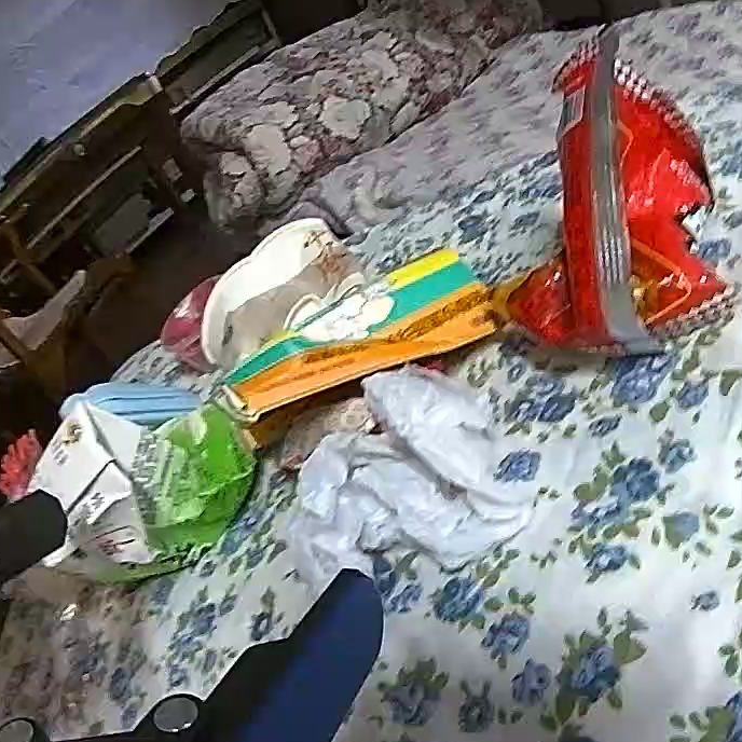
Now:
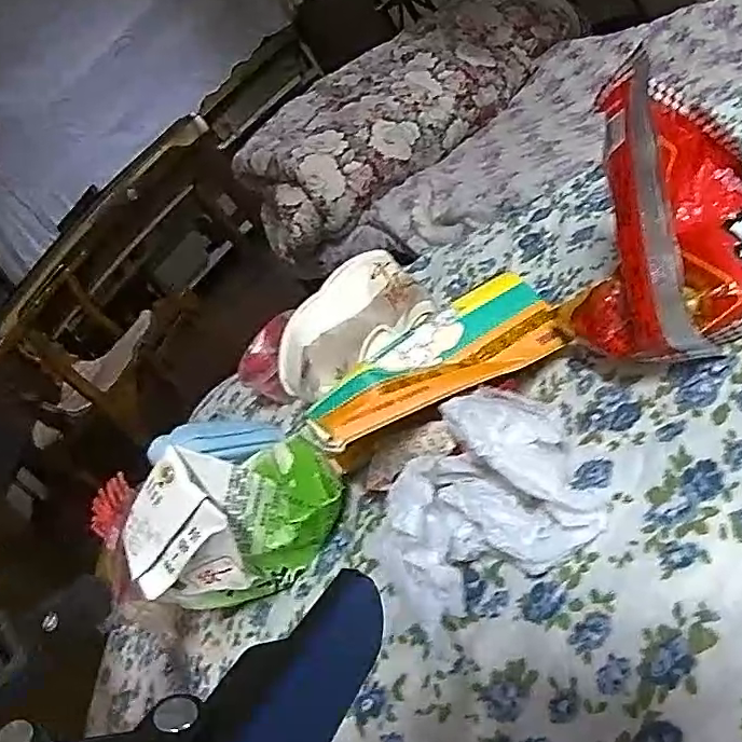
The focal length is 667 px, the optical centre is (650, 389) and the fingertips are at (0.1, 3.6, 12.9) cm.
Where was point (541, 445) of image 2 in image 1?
[467, 430]
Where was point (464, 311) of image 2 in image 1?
[396, 285]
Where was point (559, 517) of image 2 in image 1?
[479, 508]
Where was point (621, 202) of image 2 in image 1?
[572, 181]
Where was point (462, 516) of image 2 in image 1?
[376, 500]
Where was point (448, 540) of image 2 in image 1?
[360, 526]
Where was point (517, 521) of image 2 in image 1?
[435, 509]
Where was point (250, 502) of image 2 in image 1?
[158, 470]
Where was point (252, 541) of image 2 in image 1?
[158, 512]
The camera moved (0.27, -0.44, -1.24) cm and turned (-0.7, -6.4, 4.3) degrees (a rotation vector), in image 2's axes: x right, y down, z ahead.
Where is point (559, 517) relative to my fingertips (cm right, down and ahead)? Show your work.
Same point in image 1: (479, 508)
Lens distortion: too large to triangulate
Depth by eye ≈ 19.0 cm
Right of the camera = (x − centre x) × depth ÷ focal length = (559 − 650) × 19.0 ÷ 667 = -2.6 cm
Down from the camera = (y − centre y) × depth ÷ focal length = (517 − 389) × 19.0 ÷ 667 = 3.6 cm
From the fingertips = (right, down, depth) − fingertips = (-2.6, 3.6, 19.0) − (0.1, 3.6, 12.9) = (-2.7, 0.0, 6.1) cm
Between the fingers? no
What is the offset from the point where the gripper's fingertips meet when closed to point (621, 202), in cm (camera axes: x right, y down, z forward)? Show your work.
Same point in image 1: (572, 181)
Lens distortion: small
Without the rotation = (572, 181) rotated by (0.7, 6.4, -4.3) degrees = (631, 177)
Disparity in y = 177 − 202 = -25 px
Pixels from centre = 177 − 389 = -212 px
Depth = (focal length × move down − pixels from centre × move ahead) ÷ disparity = (667 × (-0.44) − (-212) × (-1.24)) ÷ (-25) = (-293.48 − 262.88) ÷ (-25) = -556.36 ÷ (-25) = 22.3 cm
Right of the camera ≈ -1.0 cm
Down from the camera ≈ -6.4 cm
From the fingertips = (right, down, depth) − fingertips = (-1.0, -6.4, 22.3) − (0.1, 3.6, 12.9) = (-1.1, -10.0, 9.4) cm
Between the fingers? no
